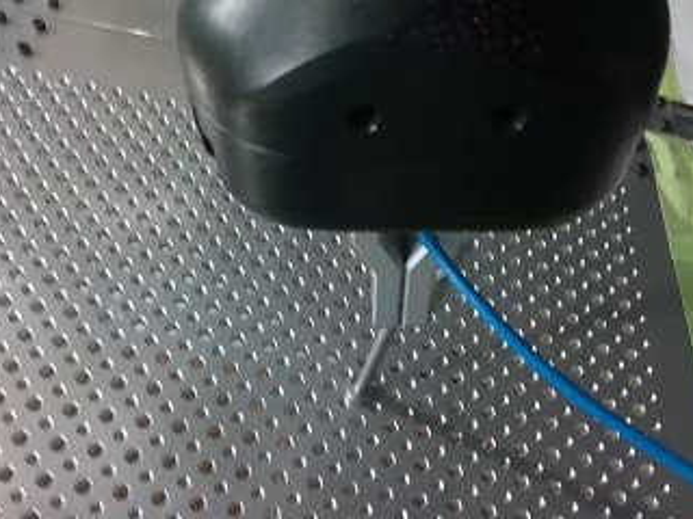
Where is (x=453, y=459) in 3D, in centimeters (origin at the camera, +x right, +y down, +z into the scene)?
(6.3, 11.8, 38.2)

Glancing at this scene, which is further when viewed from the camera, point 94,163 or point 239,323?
point 94,163

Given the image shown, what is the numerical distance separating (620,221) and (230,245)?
29.8cm

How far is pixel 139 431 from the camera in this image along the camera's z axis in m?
0.364

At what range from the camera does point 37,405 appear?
36.9 cm

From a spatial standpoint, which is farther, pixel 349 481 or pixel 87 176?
pixel 87 176

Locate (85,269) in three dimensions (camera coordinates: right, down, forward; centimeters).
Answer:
(-16.4, 0.6, 41.6)

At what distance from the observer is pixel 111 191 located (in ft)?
1.486

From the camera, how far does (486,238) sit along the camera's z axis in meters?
0.480

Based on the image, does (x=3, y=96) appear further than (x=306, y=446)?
Yes

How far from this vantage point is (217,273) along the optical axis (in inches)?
16.90

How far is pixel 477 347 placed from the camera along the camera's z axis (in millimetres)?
428

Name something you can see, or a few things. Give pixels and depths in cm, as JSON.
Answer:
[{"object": "post", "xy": [369, 370], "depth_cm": 36.7}]

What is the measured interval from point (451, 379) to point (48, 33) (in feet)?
1.349

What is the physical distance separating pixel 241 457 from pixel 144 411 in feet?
0.201

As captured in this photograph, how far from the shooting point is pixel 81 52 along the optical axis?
1.714 ft

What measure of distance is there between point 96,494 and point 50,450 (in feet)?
0.116

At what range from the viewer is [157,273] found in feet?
1.398
